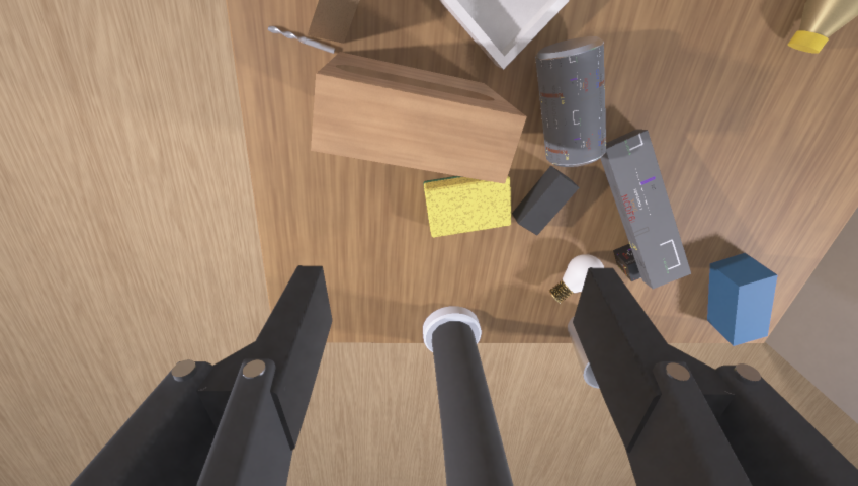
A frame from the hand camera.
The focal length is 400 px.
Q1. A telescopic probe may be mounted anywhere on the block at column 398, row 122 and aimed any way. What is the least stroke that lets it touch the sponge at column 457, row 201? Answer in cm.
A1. 5.0

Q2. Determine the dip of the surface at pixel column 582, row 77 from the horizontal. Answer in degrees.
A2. 1

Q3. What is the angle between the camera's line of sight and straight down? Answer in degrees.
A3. 31

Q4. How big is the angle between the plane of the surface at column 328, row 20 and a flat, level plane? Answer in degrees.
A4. 72

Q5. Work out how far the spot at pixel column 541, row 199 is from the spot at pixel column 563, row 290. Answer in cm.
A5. 15.1

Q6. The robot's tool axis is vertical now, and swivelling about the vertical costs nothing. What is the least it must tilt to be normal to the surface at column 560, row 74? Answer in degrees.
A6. 38

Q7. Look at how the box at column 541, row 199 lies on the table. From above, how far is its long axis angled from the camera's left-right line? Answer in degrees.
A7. 56

